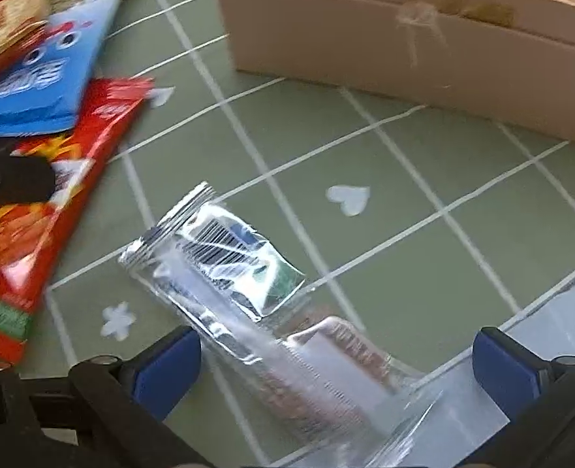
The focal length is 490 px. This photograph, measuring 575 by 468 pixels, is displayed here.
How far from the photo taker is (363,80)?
0.679 ft

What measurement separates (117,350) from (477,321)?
0.428 ft

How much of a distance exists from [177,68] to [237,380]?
0.159 meters

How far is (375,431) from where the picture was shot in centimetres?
14.8

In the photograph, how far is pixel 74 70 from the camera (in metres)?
0.225

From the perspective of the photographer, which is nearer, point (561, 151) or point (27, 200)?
point (27, 200)

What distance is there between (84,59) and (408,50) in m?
0.164

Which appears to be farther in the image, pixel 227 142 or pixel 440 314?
pixel 227 142

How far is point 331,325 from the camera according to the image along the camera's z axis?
0.166 meters

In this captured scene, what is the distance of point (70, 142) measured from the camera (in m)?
0.208

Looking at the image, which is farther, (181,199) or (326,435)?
(181,199)

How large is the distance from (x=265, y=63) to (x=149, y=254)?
4.02 inches

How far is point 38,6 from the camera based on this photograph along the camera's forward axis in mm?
234

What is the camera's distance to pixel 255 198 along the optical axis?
19.3 centimetres

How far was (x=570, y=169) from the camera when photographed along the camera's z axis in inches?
7.20

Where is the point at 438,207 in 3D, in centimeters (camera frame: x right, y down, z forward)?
(5.8, -1.0, 18.1)

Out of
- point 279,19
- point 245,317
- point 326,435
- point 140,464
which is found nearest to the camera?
point 140,464

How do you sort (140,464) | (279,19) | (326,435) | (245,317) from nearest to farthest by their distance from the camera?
(140,464) < (326,435) < (245,317) < (279,19)

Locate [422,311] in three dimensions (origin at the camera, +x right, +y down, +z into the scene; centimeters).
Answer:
(4.7, 2.7, 16.4)

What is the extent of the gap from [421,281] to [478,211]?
0.038 meters

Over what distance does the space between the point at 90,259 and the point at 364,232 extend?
111 mm

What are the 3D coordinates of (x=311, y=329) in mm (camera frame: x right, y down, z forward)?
(8, 33, 167)

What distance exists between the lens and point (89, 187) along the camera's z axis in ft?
0.663
